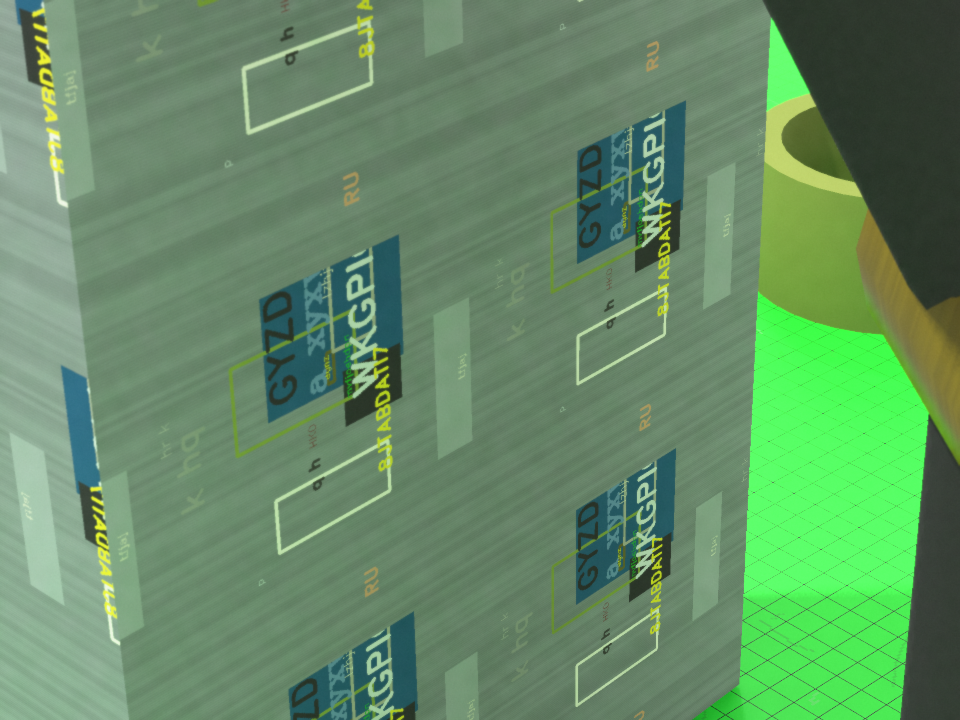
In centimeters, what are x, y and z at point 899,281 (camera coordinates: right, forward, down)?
(6.9, 36.4, -1.3)

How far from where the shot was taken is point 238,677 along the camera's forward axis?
41.5 centimetres

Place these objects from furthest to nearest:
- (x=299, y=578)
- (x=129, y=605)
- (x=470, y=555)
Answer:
1. (x=470, y=555)
2. (x=299, y=578)
3. (x=129, y=605)

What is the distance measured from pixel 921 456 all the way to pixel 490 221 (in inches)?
10.57

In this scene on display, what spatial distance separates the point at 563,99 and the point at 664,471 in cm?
10.7

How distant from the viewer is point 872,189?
33.8 centimetres

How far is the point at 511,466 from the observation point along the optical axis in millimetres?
458

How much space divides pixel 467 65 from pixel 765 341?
330mm

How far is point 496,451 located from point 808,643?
0.159 metres

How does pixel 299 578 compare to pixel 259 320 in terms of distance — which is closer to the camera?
pixel 259 320

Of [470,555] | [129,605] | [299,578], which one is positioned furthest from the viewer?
[470,555]

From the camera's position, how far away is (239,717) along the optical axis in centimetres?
41.9

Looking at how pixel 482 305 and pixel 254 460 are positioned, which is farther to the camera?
pixel 482 305

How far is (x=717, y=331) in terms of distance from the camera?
0.499 metres

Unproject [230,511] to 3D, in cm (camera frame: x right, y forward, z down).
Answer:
(-4.5, 39.9, 2.7)

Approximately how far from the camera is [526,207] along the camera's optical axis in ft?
1.422

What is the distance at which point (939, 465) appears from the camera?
370 millimetres

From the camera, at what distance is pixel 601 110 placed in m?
0.441

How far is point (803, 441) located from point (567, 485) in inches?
8.08

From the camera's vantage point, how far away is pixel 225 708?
0.415 metres

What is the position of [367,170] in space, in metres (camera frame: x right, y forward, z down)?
(-0.020, 0.396, -0.034)

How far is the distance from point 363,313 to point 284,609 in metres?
0.059

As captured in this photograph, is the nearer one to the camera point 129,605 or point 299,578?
point 129,605
